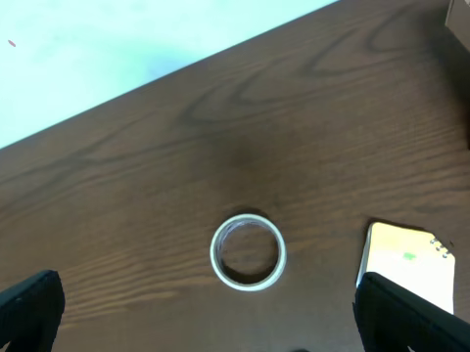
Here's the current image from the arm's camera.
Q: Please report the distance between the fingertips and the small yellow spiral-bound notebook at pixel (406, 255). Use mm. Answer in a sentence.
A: The straight-line distance between the gripper tips and the small yellow spiral-bound notebook at pixel (406, 255) is 325 millimeters.
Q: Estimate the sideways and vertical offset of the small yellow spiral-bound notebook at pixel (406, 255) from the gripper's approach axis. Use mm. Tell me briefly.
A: Move 213 millimeters to the right and 151 millimeters down.
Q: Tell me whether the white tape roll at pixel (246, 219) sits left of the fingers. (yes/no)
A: No
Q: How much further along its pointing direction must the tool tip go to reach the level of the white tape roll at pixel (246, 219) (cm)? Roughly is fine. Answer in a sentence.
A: Counting only the direction the gripper points, the white tape roll at pixel (246, 219) is ahead of the jaw tips by 26 centimeters.
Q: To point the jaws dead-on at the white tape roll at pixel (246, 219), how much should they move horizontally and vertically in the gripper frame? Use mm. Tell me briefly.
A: Move 50 millimeters to the right and 151 millimeters down.
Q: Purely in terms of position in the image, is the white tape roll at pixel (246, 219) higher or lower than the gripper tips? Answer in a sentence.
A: In the image, the white tape roll at pixel (246, 219) appears higher than the gripper tips.
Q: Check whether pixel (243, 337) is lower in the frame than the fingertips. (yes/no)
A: Yes.
